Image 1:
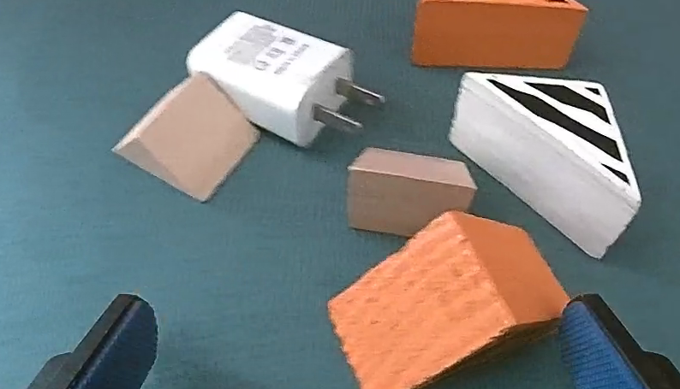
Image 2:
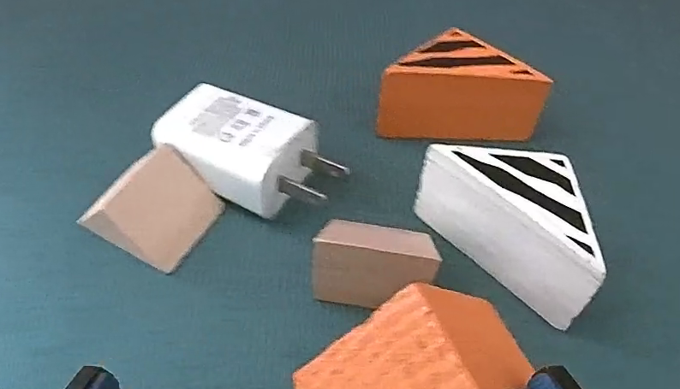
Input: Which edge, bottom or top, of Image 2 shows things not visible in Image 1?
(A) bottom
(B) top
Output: B
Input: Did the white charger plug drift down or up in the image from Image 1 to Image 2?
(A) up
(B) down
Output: B
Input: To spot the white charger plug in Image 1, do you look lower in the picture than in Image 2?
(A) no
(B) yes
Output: A
